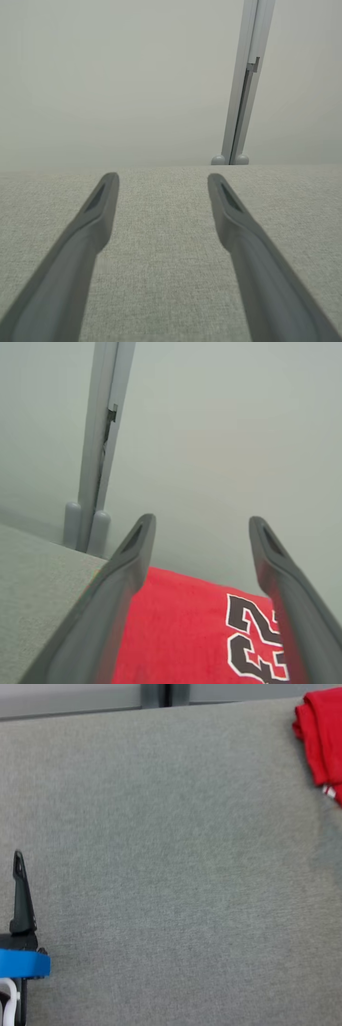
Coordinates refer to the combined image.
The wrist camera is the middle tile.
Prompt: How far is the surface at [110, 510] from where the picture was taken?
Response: 62.4 centimetres

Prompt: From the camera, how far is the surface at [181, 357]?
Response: 41.6 centimetres

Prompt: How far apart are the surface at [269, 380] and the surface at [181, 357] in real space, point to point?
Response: 16.4 centimetres

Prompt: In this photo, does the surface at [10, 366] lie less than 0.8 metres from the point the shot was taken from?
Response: Yes

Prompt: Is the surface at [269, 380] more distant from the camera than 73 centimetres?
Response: No

